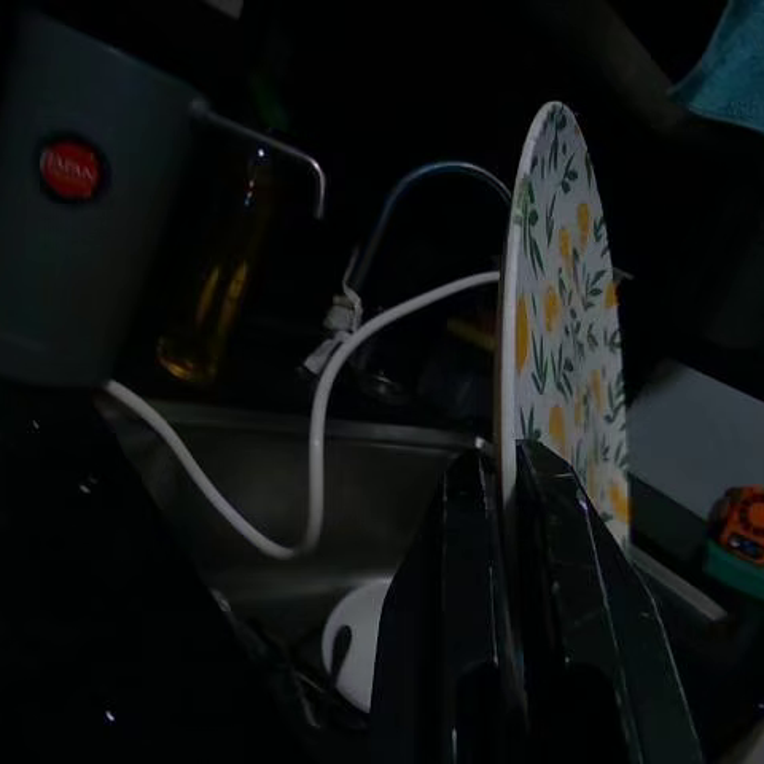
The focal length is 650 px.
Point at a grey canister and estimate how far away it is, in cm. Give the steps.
Pixel: (94, 131)
Edge pixels: (39, 384), (112, 49)
Apparent span = √((112 - 39)² + (384 - 49)²) = 343 px
Real span ≈ 23.0 cm
Depth = focal length × real span / apparent span = 650 × 23.0 / 343 = 43.6 cm
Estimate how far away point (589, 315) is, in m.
0.21
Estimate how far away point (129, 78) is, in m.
0.41
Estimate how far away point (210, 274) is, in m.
0.57
